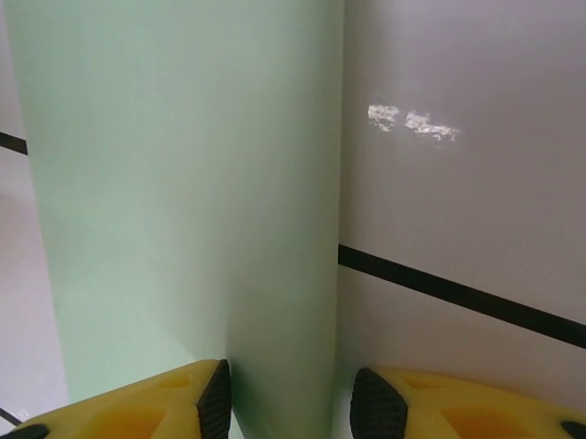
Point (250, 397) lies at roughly 96 mm from the camera.
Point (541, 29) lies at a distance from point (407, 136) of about 23 mm.
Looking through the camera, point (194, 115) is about 84 mm away.
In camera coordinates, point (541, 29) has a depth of 60 mm.
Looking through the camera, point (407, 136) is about 71 mm away.
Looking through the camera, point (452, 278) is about 74 mm away.
